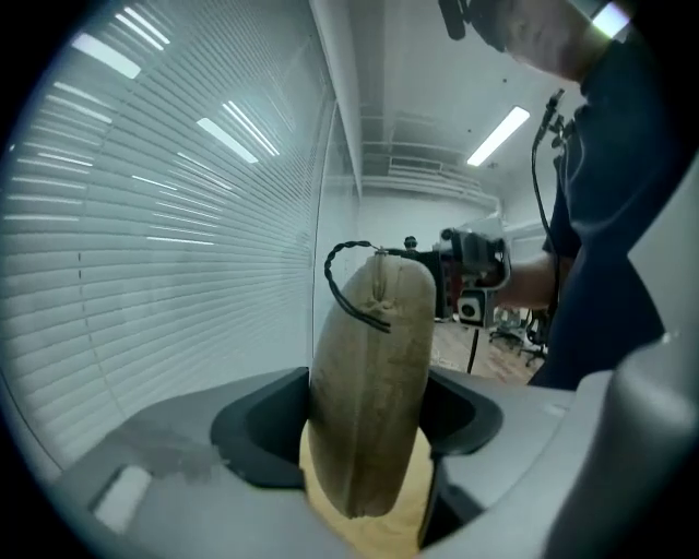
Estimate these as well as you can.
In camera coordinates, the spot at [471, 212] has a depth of 337.1 cm.
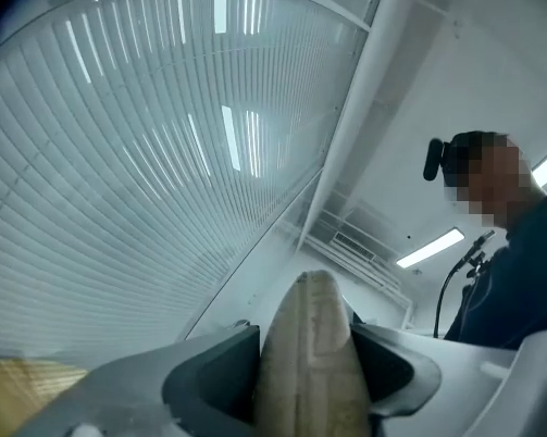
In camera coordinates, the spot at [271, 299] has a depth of 321.7 cm.
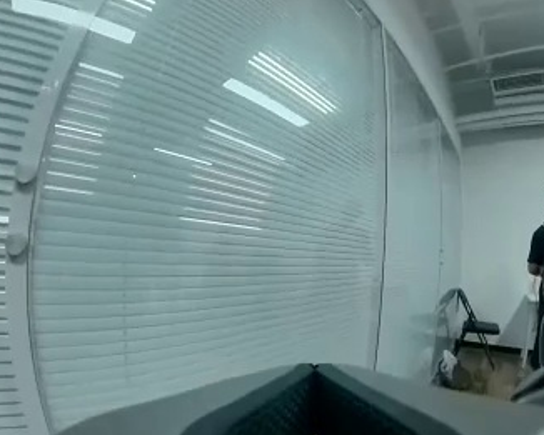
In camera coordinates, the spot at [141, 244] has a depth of 45.4 cm.
